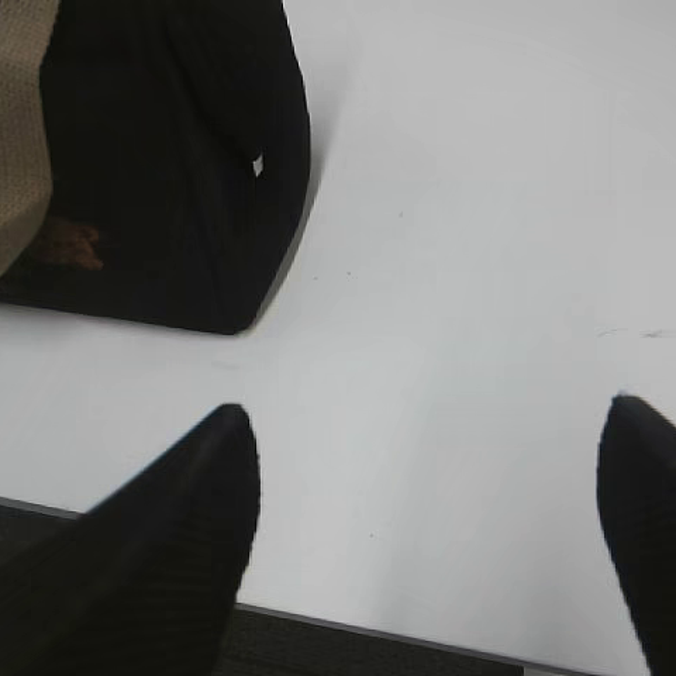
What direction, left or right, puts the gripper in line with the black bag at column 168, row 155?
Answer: left
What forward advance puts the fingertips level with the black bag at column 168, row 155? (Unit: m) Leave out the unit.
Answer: 0.201
